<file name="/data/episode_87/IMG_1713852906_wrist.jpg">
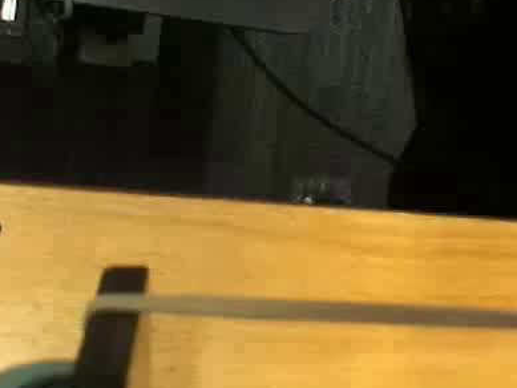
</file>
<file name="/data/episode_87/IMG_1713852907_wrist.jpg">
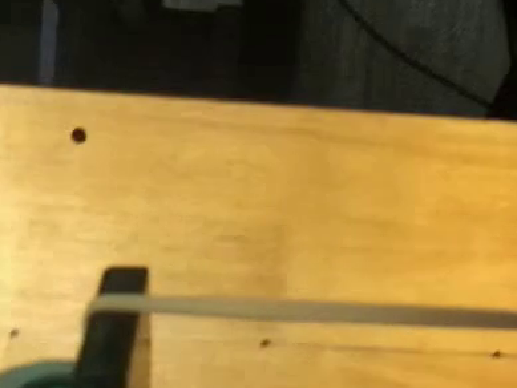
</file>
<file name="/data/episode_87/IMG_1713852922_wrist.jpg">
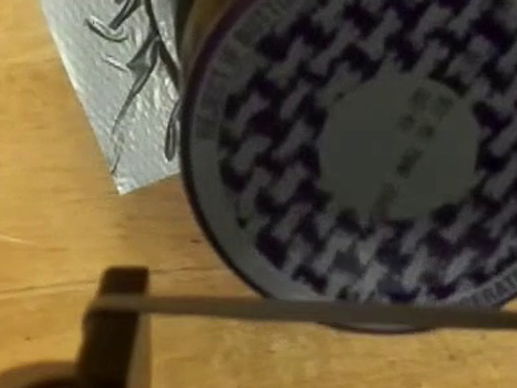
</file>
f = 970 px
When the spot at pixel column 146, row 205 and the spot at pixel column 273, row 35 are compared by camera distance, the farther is the spot at pixel column 146, row 205.
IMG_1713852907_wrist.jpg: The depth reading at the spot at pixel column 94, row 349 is 0.4 ft.
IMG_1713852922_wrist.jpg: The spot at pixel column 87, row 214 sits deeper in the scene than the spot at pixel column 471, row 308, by 0.5 ft.
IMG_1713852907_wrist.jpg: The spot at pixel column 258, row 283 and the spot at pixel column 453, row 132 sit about 0.5 ft from each other.
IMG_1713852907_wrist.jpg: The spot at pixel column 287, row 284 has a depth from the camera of 1.9 ft.
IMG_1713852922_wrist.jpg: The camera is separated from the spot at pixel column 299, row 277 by 0.5 ft.
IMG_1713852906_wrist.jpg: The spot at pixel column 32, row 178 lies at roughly 4.6 ft from the camera.
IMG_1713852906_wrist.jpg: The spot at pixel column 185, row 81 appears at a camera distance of 4.7 ft.
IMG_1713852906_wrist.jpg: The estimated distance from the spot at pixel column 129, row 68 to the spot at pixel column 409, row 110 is 1.4 ft.
